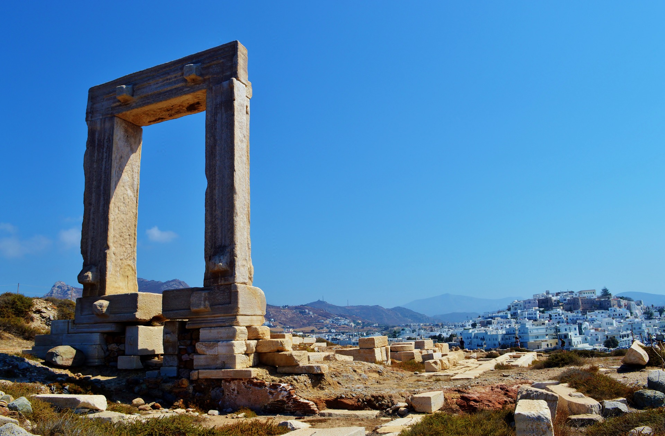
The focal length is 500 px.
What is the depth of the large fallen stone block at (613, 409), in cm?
649.2
